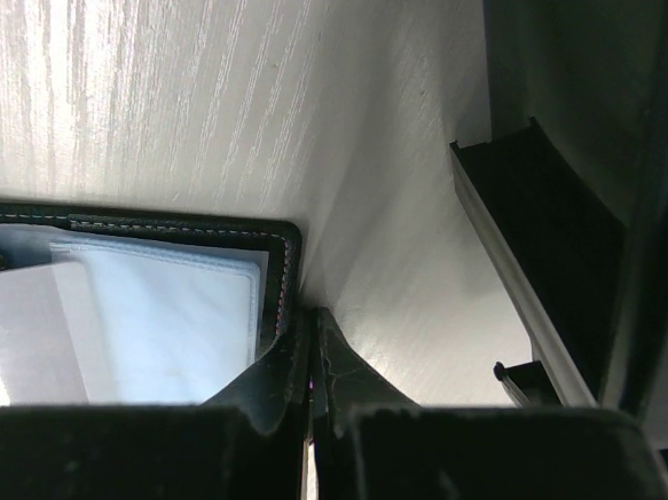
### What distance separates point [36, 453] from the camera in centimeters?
around 3.1 cm

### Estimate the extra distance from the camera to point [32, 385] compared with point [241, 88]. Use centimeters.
around 3.6 cm

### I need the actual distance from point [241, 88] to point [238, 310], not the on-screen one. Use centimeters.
around 5.9 cm

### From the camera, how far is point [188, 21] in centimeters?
around 9.7 cm

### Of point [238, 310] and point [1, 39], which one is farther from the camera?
point [238, 310]

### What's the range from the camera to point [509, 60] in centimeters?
around 10.3 cm

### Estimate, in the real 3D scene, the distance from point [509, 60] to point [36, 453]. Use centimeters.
around 10.5 cm

